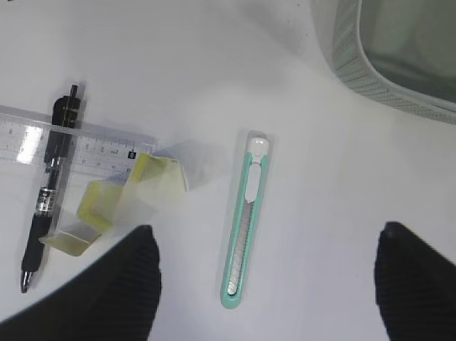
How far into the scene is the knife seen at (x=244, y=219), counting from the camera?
Roughly 307 mm.
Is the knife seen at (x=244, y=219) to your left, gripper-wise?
Yes.
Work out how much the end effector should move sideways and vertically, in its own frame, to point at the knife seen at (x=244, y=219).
13 mm to the left, 101 mm down.
